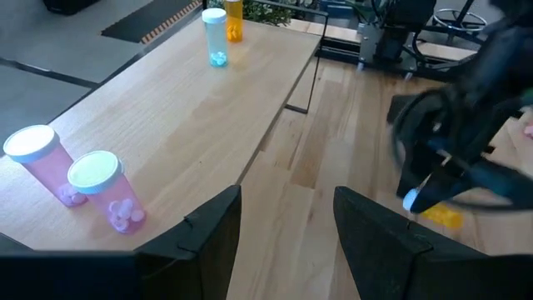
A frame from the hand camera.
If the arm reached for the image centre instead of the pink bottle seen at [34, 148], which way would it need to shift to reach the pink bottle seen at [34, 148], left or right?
Left.

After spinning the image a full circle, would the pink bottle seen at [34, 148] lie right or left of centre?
Left.

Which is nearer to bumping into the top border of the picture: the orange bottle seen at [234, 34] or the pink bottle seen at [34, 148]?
The orange bottle.

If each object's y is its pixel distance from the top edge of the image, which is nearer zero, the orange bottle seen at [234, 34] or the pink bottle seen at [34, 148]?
The orange bottle.

